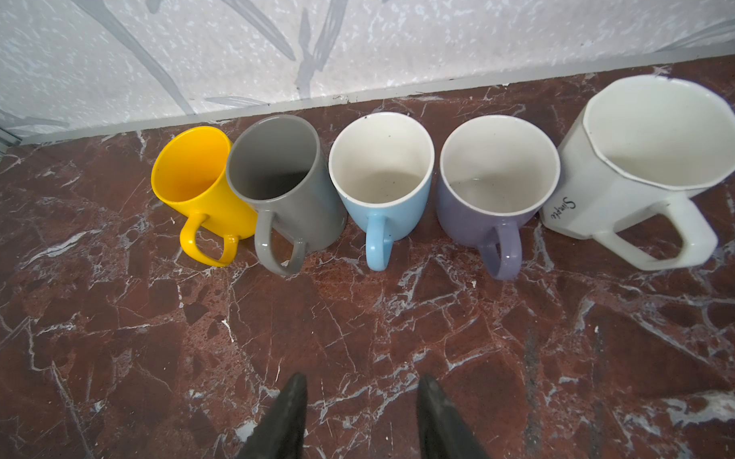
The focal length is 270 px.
Of the spot at pixel (98, 236) and the white faceted mug at pixel (650, 163), the more remote from the camera is the spot at pixel (98, 236).
The vector from the marble table at pixel (358, 322) to the white faceted mug at pixel (650, 163) has a length of 27.3 cm.
Taking depth into account, the spot at pixel (514, 335) and the spot at pixel (138, 94) are 60.1 cm apart.
Looking through the camera, the marble table at pixel (358, 322) is about 27.0 cm away.
The Euclidean distance from the spot at pixel (363, 98) to the spot at pixel (516, 253) measures 29.0 cm.
The distance of the spot at pixel (647, 92) from the spot at pixel (229, 149) is about 32.9 cm.
The camera depth at the spot at pixel (363, 98) is 38.7 cm.
